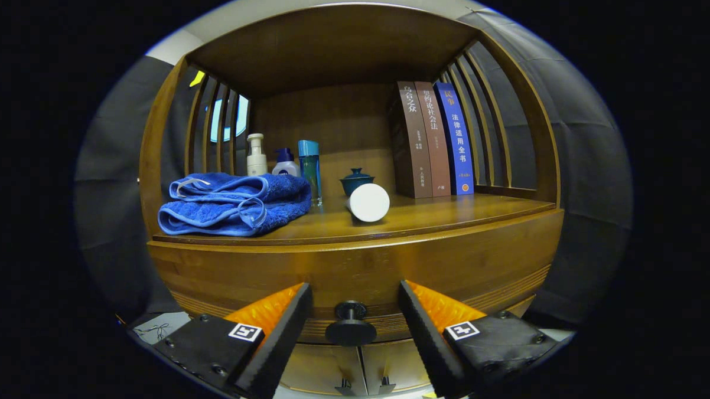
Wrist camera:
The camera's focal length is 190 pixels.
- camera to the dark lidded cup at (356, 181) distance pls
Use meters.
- about 0.365 meters
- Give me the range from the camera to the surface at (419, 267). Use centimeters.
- about 12.9 centimeters
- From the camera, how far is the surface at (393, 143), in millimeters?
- about 445 millimeters
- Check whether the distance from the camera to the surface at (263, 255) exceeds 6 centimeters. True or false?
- true
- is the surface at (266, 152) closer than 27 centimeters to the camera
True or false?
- false
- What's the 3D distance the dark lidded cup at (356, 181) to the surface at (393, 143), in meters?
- about 0.168 meters
